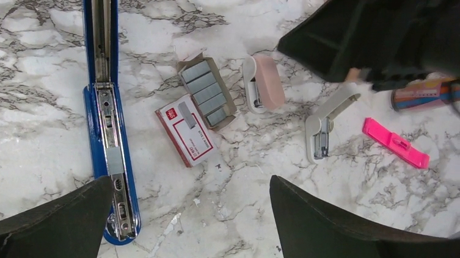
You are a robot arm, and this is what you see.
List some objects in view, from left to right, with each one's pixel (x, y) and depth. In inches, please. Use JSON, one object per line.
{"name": "white red staple box", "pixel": [181, 119], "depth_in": 10.6}
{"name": "pink white mini stapler", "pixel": [264, 89], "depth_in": 11.4}
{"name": "white mini stapler", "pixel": [319, 125], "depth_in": 13.2}
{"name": "bright pink plastic clip", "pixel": [401, 147], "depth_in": 16.7}

